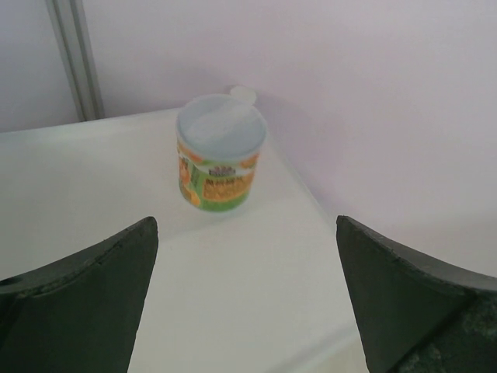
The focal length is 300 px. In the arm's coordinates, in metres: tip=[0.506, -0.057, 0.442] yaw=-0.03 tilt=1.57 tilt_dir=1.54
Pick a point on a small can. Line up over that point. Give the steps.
Small can: pixel (221, 130)
Going straight down, the gripper lands at: (213, 305)
Error right in the image: about -0.012 m, ignoring height (the point only appears right of the landing spot because of the viewpoint)
Error up in the image: about 0.111 m
Image right, in the arm's axes = (cos(yaw), sin(yaw)) = (cos(-0.03), sin(-0.03)) = (1.000, -0.030)
Image up, in the arm's axes = (-sin(yaw), cos(yaw)) = (0.030, 1.000)
Move = error right * image right + error up * image up = -0.012 * (1.000, -0.030) + 0.111 * (0.030, 1.000) = (-0.009, 0.111) m
New position = tip + move = (0.506, -0.057) + (-0.009, 0.111) = (0.497, 0.054) m
Distance to move = sqrt((-0.009)^2 + 0.111^2) = 0.111 m
Lined up already (within 0.02 m)? 0.111 >= 0.02, so no
